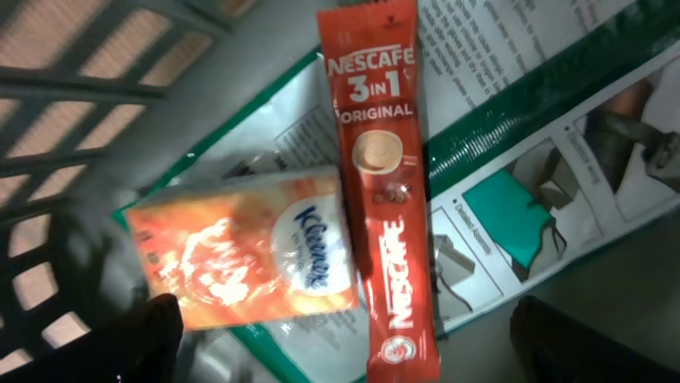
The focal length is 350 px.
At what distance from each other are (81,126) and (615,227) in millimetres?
199

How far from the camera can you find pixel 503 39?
12.0 centimetres

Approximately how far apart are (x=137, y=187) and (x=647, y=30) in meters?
0.20

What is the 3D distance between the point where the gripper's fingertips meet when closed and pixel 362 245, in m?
0.04

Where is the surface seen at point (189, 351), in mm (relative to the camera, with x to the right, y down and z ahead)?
(-80, 83, 179)

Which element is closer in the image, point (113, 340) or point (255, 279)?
point (113, 340)

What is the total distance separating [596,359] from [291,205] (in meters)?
0.09

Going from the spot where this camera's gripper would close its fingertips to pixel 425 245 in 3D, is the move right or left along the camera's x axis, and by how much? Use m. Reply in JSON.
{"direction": "right", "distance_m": 0.034}

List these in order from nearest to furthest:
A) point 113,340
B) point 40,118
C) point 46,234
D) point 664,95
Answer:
point 113,340, point 40,118, point 664,95, point 46,234

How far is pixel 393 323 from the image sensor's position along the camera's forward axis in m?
0.14

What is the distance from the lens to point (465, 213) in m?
0.14

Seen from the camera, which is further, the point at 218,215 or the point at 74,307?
the point at 74,307

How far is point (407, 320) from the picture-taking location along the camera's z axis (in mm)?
143

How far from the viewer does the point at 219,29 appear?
0.393ft

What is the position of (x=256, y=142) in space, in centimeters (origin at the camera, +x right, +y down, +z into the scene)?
(-3.4, -2.0, 13.9)

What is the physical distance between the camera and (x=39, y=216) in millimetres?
138

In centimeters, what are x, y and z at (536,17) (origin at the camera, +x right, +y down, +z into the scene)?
(6.6, -6.0, 11.7)

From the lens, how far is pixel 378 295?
0.458 feet

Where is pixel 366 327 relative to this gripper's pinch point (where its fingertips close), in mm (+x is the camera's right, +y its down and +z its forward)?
(12, 28, 62)

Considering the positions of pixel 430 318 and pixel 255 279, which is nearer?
pixel 255 279

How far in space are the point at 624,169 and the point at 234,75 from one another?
0.498 feet

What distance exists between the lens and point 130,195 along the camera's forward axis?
0.492ft

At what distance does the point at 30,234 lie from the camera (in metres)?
0.14

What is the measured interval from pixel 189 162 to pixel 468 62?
11.5 centimetres

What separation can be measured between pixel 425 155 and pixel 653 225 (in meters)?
0.10

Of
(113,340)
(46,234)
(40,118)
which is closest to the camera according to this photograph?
(113,340)

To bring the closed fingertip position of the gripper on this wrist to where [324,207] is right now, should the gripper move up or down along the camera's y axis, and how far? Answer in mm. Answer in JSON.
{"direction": "up", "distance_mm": 28}
